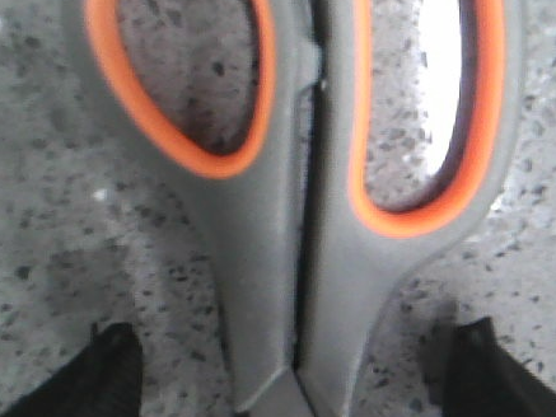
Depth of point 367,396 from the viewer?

around 13.1 cm

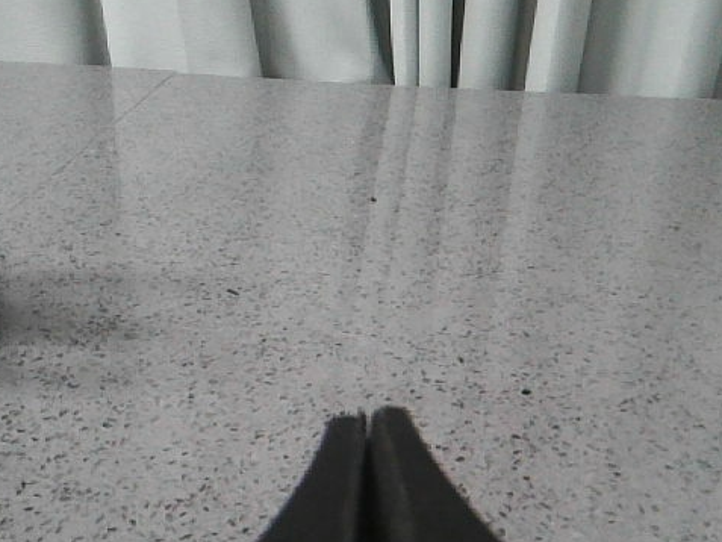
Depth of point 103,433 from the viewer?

around 23.1 cm

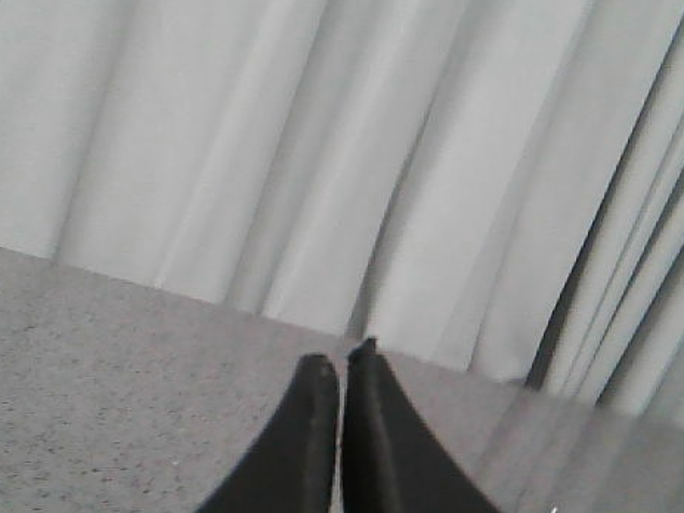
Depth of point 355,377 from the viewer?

around 10.4 cm

